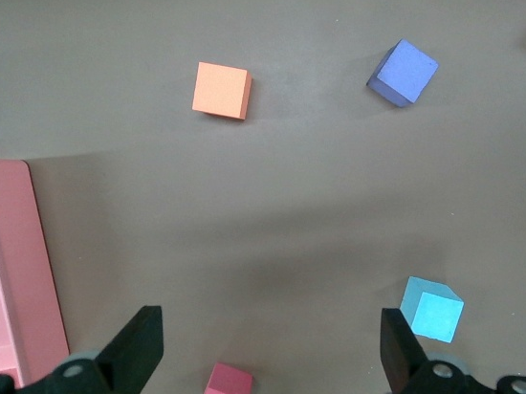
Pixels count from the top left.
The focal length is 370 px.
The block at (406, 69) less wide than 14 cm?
yes
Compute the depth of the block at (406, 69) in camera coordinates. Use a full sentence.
The block at (406, 69) appears at a camera distance of 46.0 cm.
